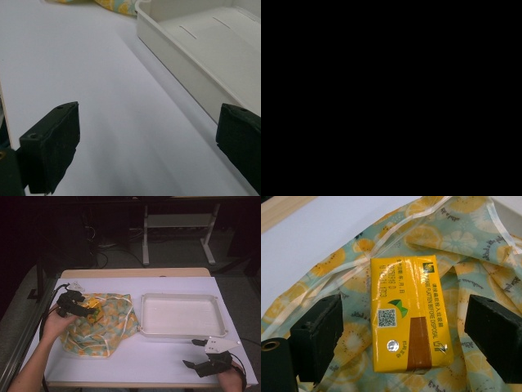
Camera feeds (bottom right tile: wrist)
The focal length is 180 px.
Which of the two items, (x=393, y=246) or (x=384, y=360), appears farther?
(x=393, y=246)

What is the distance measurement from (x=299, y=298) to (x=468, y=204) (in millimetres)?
211

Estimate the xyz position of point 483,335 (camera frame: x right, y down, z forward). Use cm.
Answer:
(4.5, 2.1, 8.7)

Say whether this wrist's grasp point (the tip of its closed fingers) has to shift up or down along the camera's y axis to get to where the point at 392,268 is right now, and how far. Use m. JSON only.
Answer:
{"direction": "up", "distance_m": 0.023}

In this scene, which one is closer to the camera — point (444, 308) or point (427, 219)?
point (444, 308)

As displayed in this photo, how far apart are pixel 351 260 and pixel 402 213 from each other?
0.08 metres

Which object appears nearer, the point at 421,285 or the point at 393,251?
the point at 421,285

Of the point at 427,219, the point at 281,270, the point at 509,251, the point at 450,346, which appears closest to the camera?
the point at 450,346

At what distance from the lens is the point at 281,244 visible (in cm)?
25.1

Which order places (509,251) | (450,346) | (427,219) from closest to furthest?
(450,346)
(509,251)
(427,219)

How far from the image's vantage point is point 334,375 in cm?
16.8

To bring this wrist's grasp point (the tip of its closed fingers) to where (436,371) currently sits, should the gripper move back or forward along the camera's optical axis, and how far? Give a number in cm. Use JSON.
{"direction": "forward", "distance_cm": 6.5}

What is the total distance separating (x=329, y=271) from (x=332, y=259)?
0.02 metres

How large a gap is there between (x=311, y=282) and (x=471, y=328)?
166mm

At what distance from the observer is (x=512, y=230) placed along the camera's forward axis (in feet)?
0.75

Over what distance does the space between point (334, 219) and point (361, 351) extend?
20.2 cm

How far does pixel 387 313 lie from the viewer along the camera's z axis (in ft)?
0.31

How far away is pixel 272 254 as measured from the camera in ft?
0.80

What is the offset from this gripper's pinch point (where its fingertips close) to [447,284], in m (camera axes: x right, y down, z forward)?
(0.055, -0.018, 0.087)

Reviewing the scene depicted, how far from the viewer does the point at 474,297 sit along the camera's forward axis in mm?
94

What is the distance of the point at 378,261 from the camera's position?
10.5cm

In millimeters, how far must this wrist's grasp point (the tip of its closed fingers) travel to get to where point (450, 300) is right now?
95

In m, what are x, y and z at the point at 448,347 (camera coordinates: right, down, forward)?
(0.029, 0.027, 0.090)

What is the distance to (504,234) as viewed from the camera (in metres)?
0.18

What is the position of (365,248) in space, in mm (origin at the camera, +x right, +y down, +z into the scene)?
(-31, -54, 213)

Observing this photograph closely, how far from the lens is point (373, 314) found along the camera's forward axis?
0.311ft

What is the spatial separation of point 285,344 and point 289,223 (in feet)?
0.87
